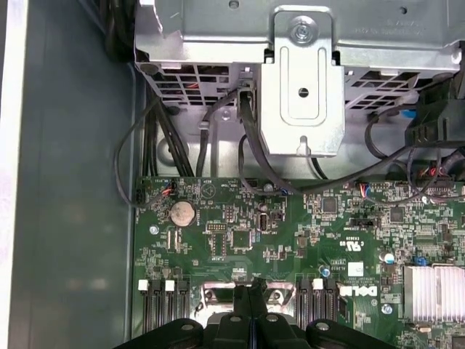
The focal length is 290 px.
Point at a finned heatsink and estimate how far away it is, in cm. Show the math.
Location: (432, 291)
Edge pixels: (434, 267), (434, 321)
Span in pixels = 321 - 267 = 54 px
Actual span ≈ 4.5 cm
Depth = focal length · actual span / span in pixels = 290 · 4.5 / 54 = 24.2 cm
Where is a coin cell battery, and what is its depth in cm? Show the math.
Location: (182, 212)
Edge pixels: (173, 222), (191, 204)
Span in pixels = √((191 - 173)² + (222 - 204)²) = 25 px
Actual span ≈ 2.1 cm
Depth = focal length · actual span / span in pixels = 290 · 2.1 / 25 = 24.4 cm
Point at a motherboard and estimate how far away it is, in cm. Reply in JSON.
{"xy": [305, 233], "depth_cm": 24.3}
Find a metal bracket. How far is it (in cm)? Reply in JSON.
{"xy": [301, 81], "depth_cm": 16.5}
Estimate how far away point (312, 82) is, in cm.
16.6
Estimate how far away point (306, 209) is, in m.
0.24
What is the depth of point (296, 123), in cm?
16.5
